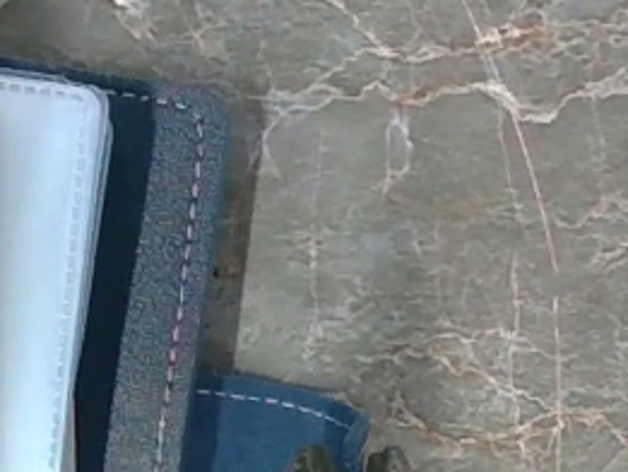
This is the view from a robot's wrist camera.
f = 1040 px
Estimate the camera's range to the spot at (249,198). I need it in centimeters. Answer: Looking through the camera, the spot at (249,198) is about 16.2 cm away.
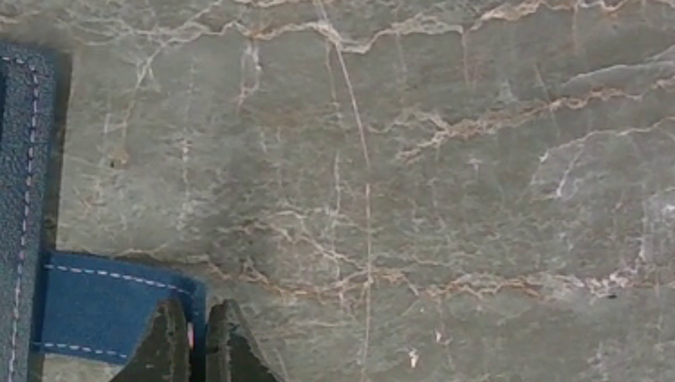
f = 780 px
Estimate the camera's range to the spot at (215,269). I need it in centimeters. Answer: Looking through the camera, the spot at (215,269) is about 16.3 cm away.
